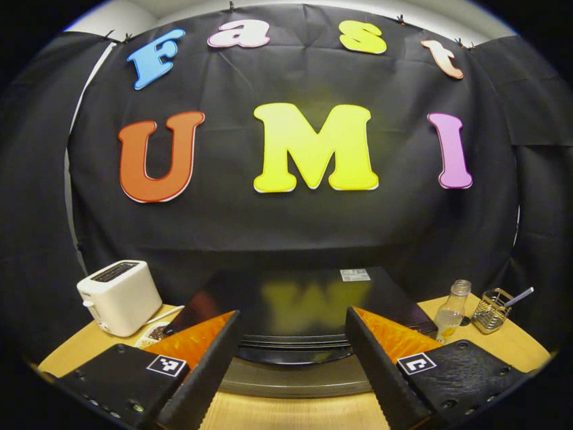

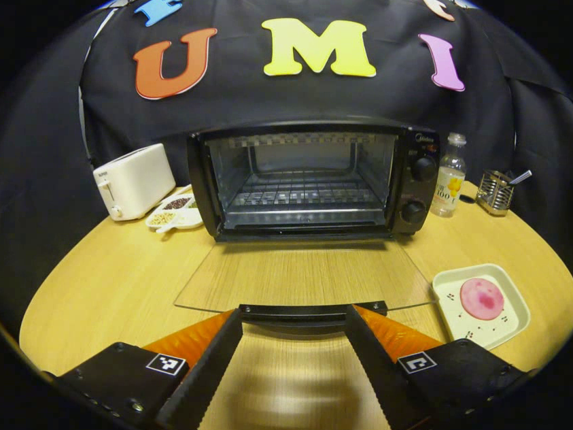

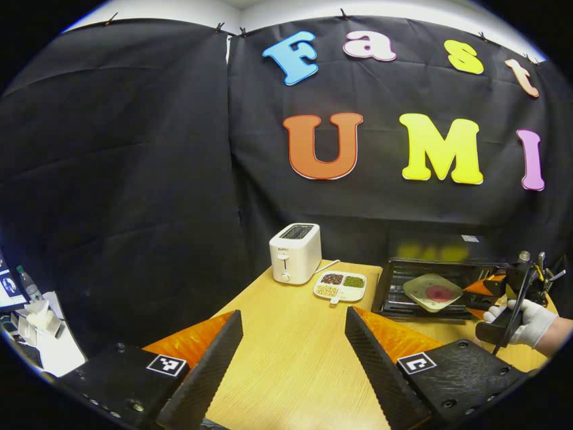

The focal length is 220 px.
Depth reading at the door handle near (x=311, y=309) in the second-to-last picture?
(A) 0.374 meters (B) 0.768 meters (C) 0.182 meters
(C) 0.182 meters
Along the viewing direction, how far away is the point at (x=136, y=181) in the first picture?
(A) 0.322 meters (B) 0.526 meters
(B) 0.526 meters
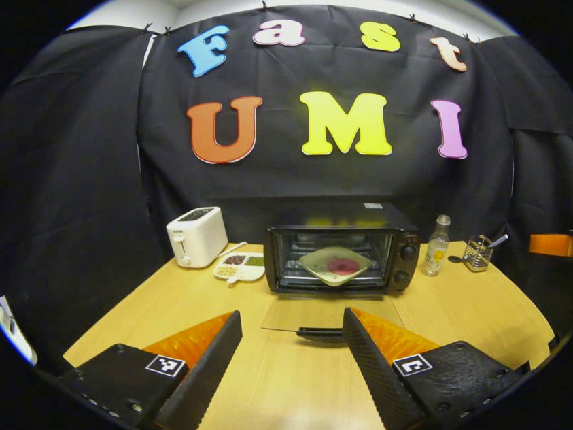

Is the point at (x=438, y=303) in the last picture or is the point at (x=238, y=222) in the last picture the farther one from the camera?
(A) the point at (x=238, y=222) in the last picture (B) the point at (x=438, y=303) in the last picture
(A) the point at (x=238, y=222) in the last picture
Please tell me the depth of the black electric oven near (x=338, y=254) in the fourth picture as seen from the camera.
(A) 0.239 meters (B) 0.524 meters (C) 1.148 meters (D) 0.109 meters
(B) 0.524 meters
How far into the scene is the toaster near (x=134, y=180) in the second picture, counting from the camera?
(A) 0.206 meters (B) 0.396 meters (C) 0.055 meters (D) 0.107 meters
(B) 0.396 meters
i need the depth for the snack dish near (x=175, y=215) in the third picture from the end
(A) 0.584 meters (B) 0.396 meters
(B) 0.396 meters
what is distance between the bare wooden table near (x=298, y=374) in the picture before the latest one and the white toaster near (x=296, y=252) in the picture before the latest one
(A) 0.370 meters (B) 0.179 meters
(A) 0.370 meters
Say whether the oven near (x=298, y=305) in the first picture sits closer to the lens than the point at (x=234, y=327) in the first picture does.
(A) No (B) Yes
(A) No
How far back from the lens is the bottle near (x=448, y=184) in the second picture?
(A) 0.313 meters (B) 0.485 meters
(A) 0.313 meters
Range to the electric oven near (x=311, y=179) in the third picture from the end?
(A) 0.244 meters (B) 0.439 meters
(B) 0.439 meters
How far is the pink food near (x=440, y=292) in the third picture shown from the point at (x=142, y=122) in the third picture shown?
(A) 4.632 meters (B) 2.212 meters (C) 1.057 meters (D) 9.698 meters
(C) 1.057 meters
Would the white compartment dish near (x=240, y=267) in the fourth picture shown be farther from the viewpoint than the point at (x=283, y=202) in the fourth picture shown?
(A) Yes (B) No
(B) No
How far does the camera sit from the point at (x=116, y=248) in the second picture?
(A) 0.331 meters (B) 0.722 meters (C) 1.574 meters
(A) 0.331 meters
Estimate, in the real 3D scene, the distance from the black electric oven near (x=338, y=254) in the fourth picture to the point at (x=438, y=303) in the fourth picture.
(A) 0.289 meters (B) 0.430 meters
(A) 0.289 meters
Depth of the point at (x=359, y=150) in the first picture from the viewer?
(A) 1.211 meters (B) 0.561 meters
(B) 0.561 meters
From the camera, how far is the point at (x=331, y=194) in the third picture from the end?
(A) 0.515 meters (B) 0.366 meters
(B) 0.366 meters
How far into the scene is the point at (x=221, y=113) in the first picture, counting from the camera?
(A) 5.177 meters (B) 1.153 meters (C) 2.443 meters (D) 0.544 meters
(D) 0.544 meters
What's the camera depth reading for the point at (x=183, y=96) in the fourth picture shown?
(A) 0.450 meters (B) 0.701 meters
(B) 0.701 meters
